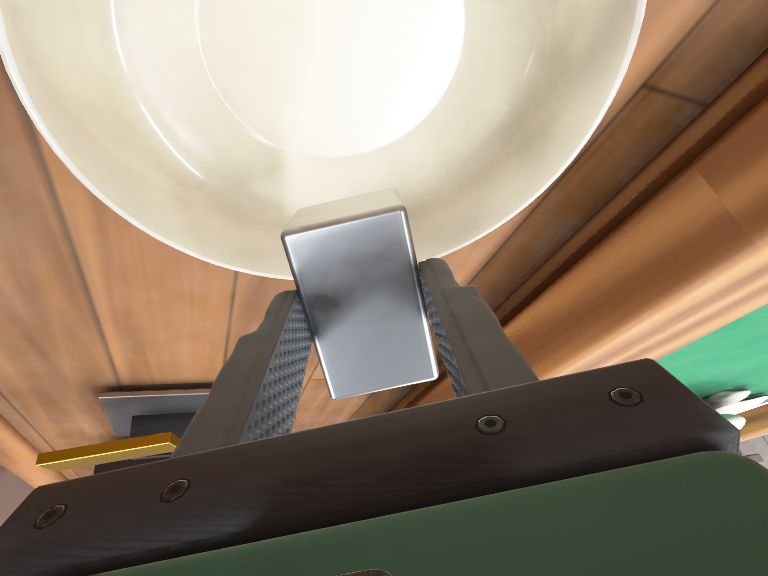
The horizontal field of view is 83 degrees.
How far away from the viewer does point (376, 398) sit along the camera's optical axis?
0.755 metres

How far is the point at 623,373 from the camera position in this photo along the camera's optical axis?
7.1cm

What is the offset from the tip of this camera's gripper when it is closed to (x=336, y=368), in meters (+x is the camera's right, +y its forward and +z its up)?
(-0.012, 0.001, -0.029)

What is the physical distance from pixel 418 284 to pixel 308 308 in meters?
0.046

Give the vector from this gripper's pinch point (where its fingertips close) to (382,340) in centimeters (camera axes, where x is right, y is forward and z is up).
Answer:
(0.8, -0.2, -1.7)

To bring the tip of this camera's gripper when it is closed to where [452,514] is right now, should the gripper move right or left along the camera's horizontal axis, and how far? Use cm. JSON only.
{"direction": "right", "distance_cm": 1.7}

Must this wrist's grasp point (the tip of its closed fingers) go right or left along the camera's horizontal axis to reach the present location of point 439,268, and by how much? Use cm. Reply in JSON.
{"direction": "right", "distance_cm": 2.9}

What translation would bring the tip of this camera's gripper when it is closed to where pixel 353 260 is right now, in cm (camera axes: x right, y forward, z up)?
(-0.4, -1.5, 1.6)

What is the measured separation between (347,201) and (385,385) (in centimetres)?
8.4

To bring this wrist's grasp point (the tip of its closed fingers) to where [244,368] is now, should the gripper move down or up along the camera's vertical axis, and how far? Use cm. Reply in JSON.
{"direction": "down", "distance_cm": 1.8}

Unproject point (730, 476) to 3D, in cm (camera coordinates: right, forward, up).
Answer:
(3.9, 4.9, -2.1)

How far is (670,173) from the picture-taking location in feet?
1.087

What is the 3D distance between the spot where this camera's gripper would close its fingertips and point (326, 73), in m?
0.137

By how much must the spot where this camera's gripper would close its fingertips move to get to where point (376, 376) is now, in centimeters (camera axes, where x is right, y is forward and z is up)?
(0.5, 0.4, -3.3)

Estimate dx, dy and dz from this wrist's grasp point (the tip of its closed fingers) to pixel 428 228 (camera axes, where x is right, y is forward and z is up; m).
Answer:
(0.040, 0.120, 0.047)

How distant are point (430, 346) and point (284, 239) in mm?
75

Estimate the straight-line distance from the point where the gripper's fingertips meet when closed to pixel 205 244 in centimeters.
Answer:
13.1

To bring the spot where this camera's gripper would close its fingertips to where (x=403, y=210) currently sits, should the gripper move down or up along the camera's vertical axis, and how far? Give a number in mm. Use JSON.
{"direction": "up", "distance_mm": 35}

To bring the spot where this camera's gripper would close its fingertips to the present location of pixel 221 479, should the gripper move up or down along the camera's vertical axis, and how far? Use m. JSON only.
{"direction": "down", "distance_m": 0.025}

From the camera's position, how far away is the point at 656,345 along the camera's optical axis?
37.9cm
